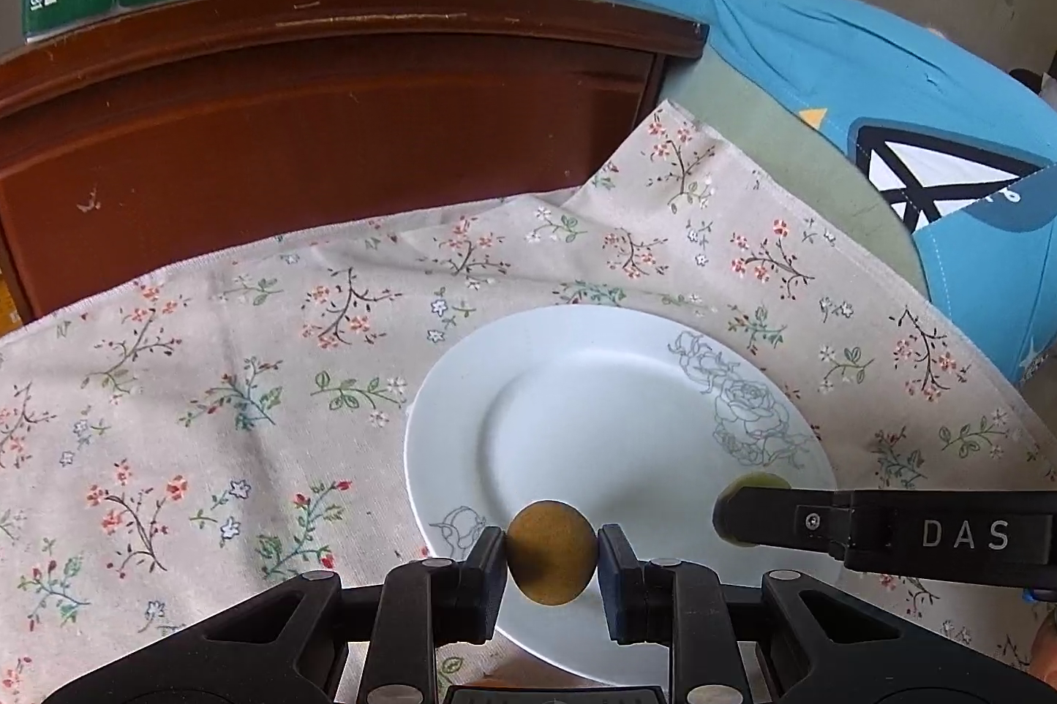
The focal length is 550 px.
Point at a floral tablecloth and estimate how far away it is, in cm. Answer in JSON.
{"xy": [189, 414], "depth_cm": 21.1}
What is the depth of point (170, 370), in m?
0.225
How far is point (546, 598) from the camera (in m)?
0.142
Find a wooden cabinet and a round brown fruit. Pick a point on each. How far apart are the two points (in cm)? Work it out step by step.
Wooden cabinet: pixel (321, 121), depth ≈ 25.3 cm
Round brown fruit: pixel (551, 553), depth ≈ 13.9 cm
Offset in the image plane ≈ 23.5 cm
Depth offset = 25.3 - 13.9 = 11.4 cm
Straight-line distance = sqrt(offset in the image plane^2 + depth offset^2) = sqrt(23.5^2 + 11.4^2) = 26.1 cm
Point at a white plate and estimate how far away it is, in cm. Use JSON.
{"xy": [614, 414], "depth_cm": 26.4}
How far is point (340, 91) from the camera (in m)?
0.244
